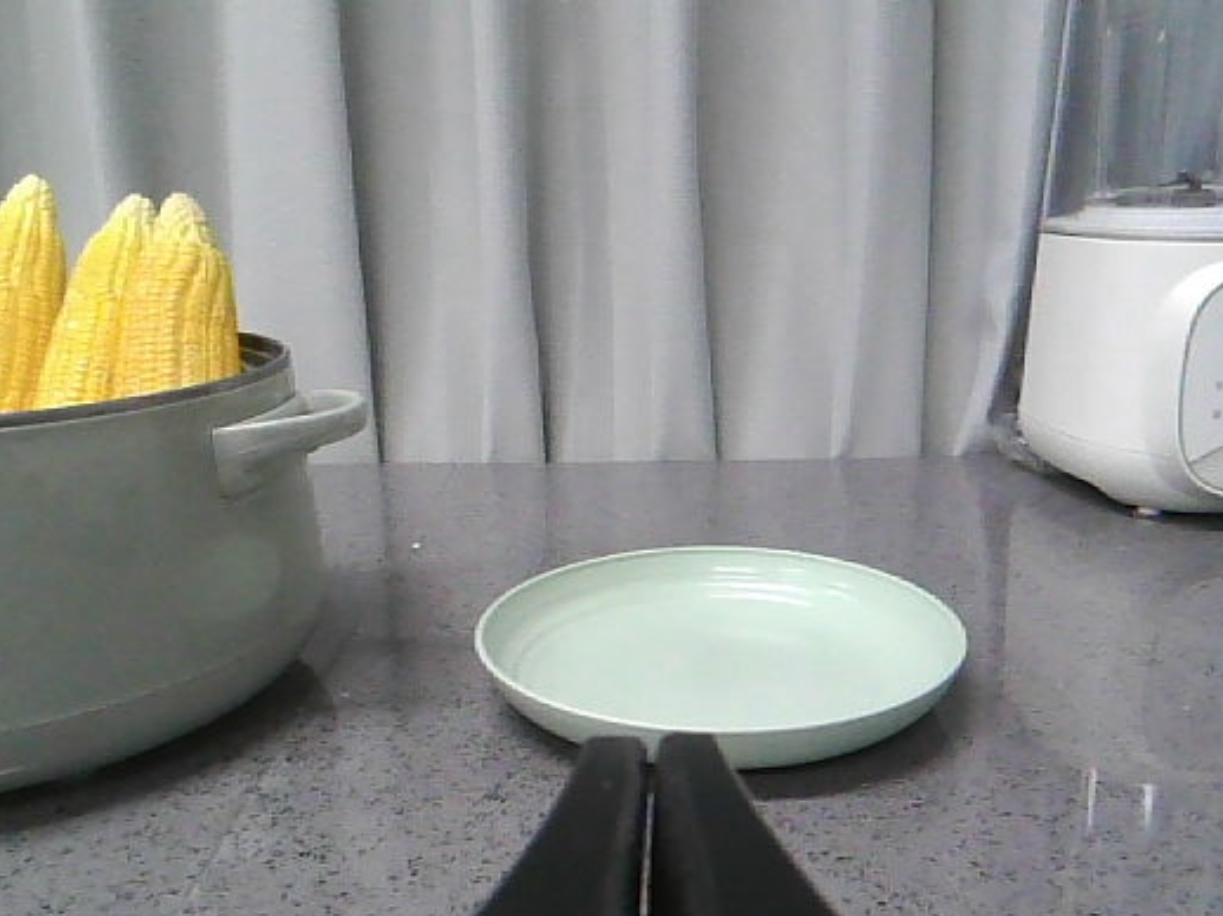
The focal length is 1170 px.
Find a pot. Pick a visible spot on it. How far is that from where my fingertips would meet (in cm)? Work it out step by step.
Where the fingertips would meet: at (651, 822), depth ~ 12.0 cm
Pot: at (112, 565), depth ~ 38.2 cm
Forward = object depth - fingertip depth = 38.2 - 12.0 = 26.2 cm
Right of the fingertips ~ -17.5 cm
Down from the fingertips ~ -1.9 cm
Straight-line distance = sqrt(forward**2 + right**2 + down**2) = sqrt(26.2**2 + (-17.5)**2 + (-1.9)**2) = 31.6 cm
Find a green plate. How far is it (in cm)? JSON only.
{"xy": [792, 655], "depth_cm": 50.2}
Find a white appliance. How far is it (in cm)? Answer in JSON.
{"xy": [1217, 331], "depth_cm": 64.3}
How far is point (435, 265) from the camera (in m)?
0.843
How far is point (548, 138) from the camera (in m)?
0.807
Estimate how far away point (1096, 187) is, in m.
0.797
